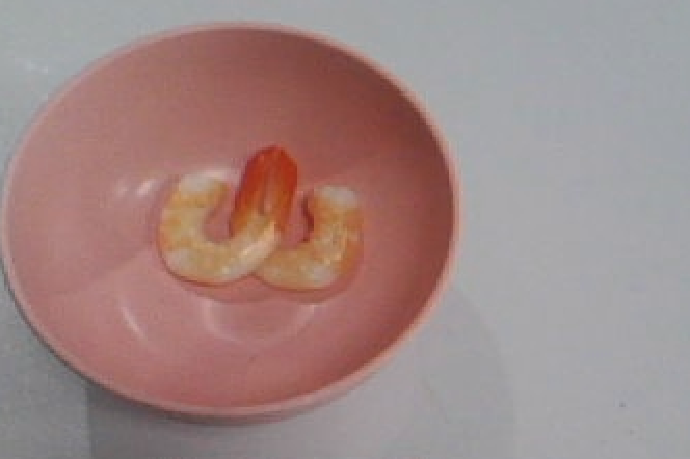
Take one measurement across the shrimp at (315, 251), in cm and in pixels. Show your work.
Real span ≈ 3.9 cm
Edges: (292, 287), (355, 194)
Apparent span = √((355 - 292)² + (287 - 194)²) = 112 px
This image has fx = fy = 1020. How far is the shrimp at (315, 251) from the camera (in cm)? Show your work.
Depth = focal length · real span / apparent span = 1020 · 3.9 / 112 = 35.5 cm
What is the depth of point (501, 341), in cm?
34.2
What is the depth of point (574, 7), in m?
0.414
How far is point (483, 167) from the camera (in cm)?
37.6
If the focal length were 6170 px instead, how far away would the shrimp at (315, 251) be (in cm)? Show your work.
Depth = focal length · real span / apparent span = 6170 · 3.9 / 112 = 214.8 cm
